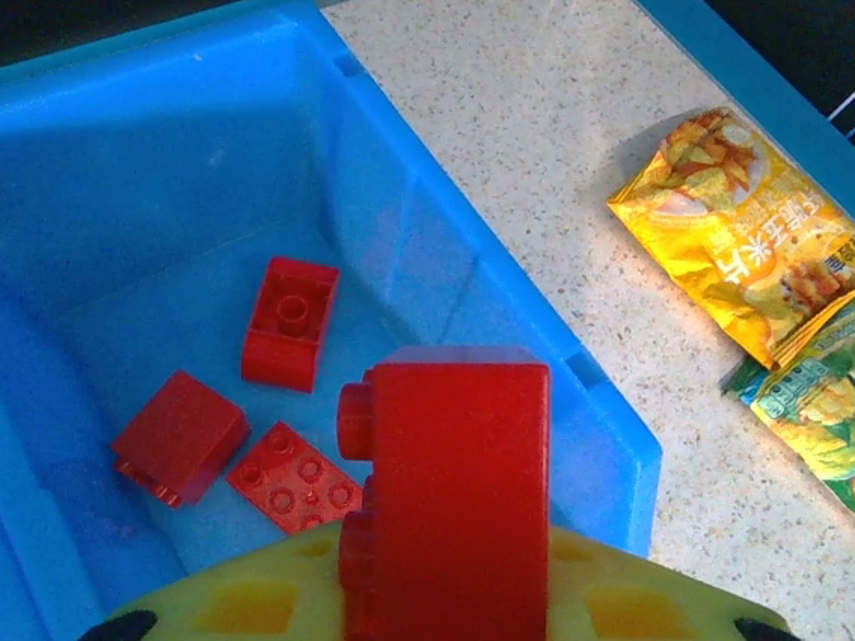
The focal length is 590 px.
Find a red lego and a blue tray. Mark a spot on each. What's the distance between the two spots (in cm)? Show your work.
Red lego: pixel (291, 315), depth: about 26.6 cm
Blue tray: pixel (130, 184), depth: about 22.8 cm
Difference in the image plane: about 7.4 cm
Depth difference = 26.6 - 22.8 = 3.8 cm
Straight-line distance = sqrt(difference in the image plane^2 + depth difference^2) = sqrt(7.4^2 + 3.8^2) = 8.3 cm
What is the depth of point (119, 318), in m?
0.27
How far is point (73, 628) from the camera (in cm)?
12.6
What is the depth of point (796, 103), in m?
0.43
